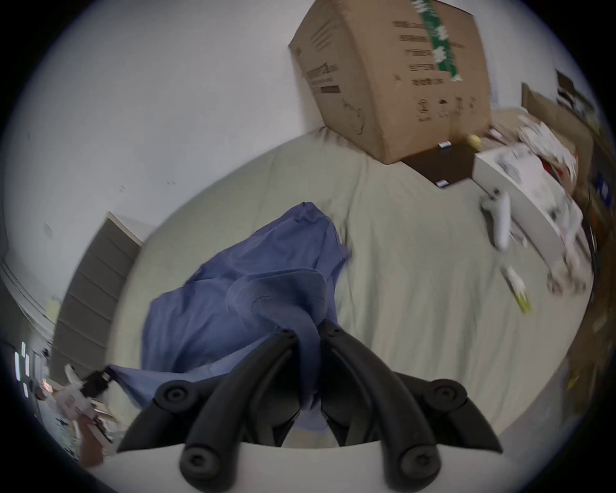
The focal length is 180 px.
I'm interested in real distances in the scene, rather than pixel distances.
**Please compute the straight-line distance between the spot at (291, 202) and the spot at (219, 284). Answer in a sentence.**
In the real scene, the spot at (291, 202) and the spot at (219, 284) are separated by 27.0 centimeters, point to point.

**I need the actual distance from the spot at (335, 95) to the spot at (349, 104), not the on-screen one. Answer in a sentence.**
The real-world distance between the spot at (335, 95) and the spot at (349, 104) is approximately 10.2 centimeters.

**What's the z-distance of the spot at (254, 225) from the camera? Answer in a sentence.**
Seen from the camera, the spot at (254, 225) lies at a depth of 46.9 centimeters.

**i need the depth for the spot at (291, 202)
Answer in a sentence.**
The camera is separated from the spot at (291, 202) by 47.0 centimeters.

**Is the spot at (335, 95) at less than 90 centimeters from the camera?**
yes

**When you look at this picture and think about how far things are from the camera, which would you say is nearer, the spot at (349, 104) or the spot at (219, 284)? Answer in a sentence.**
Looking at the spot at (349, 104) and the spot at (219, 284), the camera sits closer to the spot at (219, 284).

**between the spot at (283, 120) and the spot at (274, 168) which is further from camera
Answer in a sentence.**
Measured from the camera, the farther of the spot at (283, 120) and the spot at (274, 168) is the spot at (283, 120).

